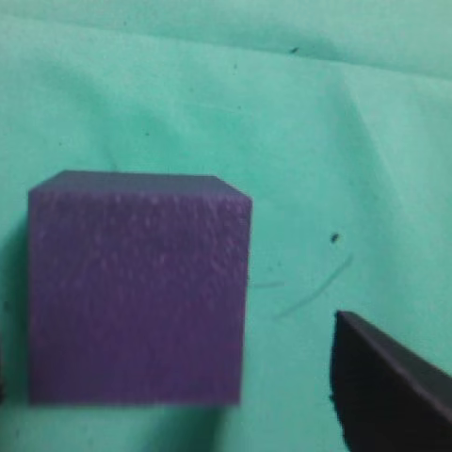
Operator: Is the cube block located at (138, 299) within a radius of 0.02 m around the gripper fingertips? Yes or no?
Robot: Yes
